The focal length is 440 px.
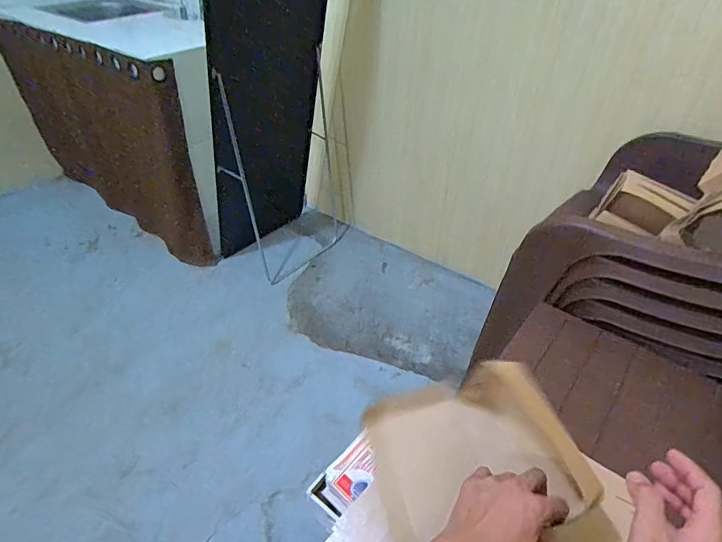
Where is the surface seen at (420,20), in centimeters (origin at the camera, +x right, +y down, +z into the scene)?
(19.2, -81.1, 142.7)

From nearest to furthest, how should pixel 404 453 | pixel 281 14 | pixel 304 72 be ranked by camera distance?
pixel 404 453 → pixel 281 14 → pixel 304 72

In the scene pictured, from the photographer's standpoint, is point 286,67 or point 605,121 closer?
point 605,121

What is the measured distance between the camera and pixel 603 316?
2.479 ft

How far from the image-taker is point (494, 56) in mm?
1331

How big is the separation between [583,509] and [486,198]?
4.055 ft

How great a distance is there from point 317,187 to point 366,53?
588 millimetres

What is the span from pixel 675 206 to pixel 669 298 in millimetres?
211

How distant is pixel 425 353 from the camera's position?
1.454m

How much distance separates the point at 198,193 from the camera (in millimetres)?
1541

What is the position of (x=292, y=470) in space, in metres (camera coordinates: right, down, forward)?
(-0.177, 0.512, 1.132)

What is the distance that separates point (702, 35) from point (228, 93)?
1293 mm

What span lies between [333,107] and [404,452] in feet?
4.690

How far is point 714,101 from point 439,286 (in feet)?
3.108

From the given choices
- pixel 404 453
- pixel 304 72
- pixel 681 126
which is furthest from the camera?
pixel 304 72

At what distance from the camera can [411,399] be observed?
0.603 meters

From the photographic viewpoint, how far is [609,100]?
1167 millimetres

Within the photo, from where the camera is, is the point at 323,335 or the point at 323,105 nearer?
the point at 323,335

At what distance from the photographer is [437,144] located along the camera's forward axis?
62.89 inches

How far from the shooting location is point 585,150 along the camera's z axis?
1254mm

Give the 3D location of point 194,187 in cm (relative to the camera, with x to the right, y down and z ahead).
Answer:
(-59.4, -29.8, 157.3)

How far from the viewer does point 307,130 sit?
173.4 cm
